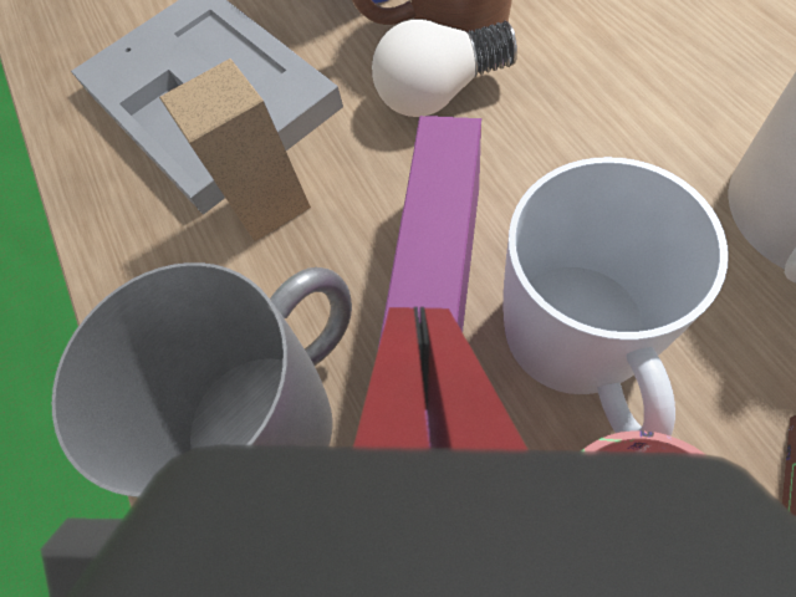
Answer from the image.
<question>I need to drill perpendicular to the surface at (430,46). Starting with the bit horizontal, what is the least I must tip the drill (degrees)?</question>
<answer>61°.</answer>
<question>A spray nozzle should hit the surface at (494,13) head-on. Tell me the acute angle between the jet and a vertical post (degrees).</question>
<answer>86°.</answer>
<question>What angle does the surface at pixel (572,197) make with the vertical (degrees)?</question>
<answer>1°.</answer>
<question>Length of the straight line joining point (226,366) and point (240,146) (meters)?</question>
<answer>0.108 m.</answer>
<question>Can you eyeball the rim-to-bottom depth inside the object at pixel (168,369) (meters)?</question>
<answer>0.092 m.</answer>
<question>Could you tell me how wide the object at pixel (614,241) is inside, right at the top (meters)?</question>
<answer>0.071 m.</answer>
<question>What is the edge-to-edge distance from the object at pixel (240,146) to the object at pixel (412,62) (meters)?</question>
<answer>0.070 m.</answer>
